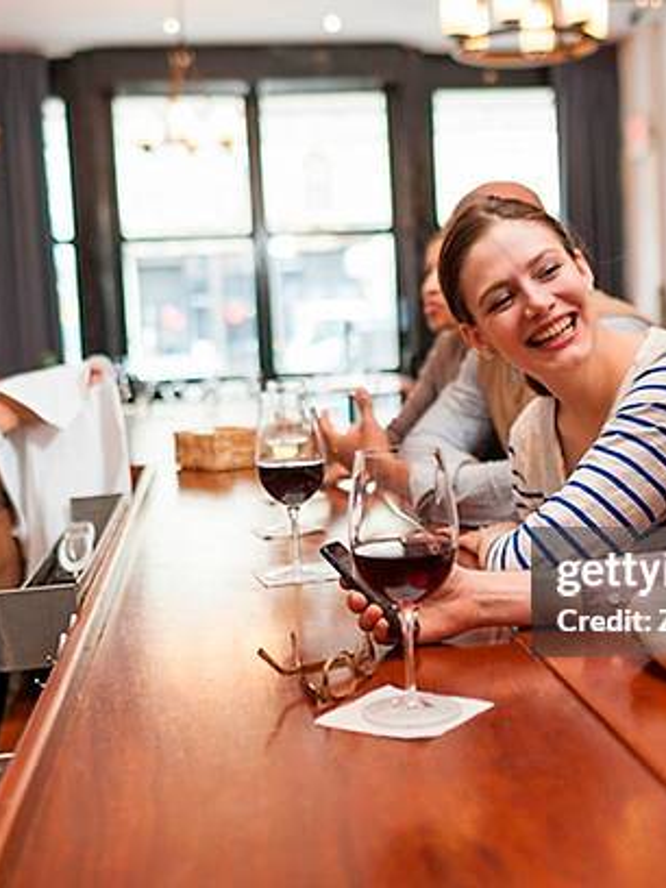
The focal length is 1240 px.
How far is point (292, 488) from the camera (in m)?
1.579
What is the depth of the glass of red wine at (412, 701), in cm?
100.7
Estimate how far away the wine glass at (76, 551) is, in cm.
185.0
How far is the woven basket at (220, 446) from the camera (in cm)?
268.9
